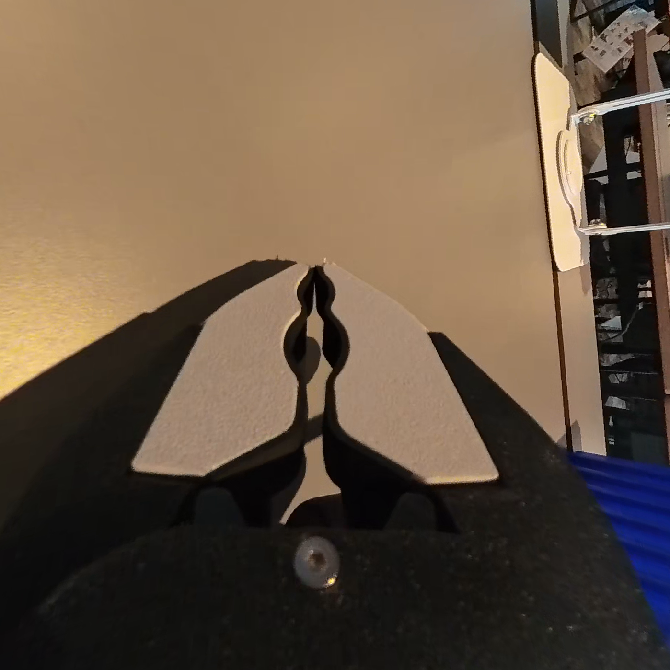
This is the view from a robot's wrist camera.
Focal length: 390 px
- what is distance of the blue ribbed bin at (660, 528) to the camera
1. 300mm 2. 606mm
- 1
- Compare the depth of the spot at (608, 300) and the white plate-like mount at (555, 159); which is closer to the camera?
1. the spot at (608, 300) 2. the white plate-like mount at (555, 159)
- 2
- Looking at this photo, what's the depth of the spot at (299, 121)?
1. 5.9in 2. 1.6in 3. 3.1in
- 1
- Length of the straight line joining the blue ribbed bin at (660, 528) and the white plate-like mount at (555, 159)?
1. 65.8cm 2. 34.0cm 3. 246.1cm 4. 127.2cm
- 2
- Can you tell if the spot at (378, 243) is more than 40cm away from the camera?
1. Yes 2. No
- 2
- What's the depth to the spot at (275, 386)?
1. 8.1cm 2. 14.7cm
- 1
